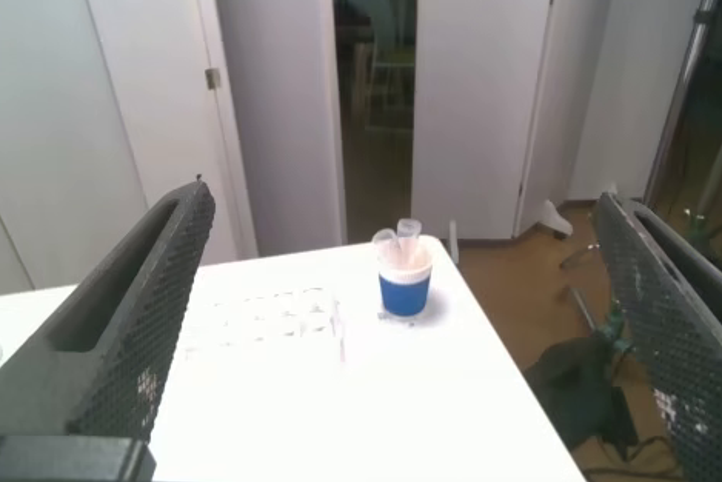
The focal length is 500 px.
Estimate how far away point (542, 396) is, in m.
1.19
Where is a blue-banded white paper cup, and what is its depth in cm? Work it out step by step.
Location: (404, 279)
Edge pixels: (379, 277), (428, 277)
Span in pixels = 428 - 379 = 49 px
Actual span ≈ 6.2 cm
Depth = focal length · actual span / span in pixels = 500 · 6.2 / 49 = 63.3 cm
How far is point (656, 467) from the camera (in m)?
1.20
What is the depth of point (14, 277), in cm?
148.0
